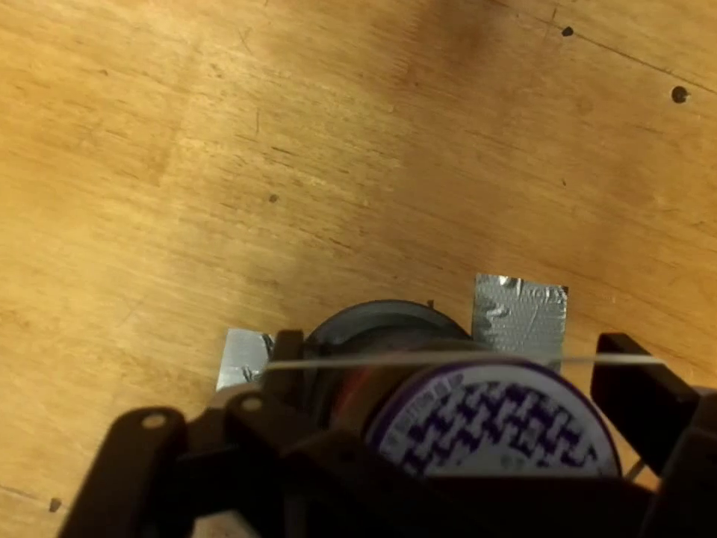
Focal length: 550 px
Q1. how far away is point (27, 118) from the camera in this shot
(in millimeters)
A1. 250 millimeters.

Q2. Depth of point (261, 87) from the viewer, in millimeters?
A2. 266 millimeters.

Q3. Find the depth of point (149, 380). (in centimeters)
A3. 24.8 centimeters.

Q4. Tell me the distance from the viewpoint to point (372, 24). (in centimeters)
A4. 27.6 centimeters.

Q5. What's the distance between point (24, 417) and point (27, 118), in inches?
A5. 5.3 inches.

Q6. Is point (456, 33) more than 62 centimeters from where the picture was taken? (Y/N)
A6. N.

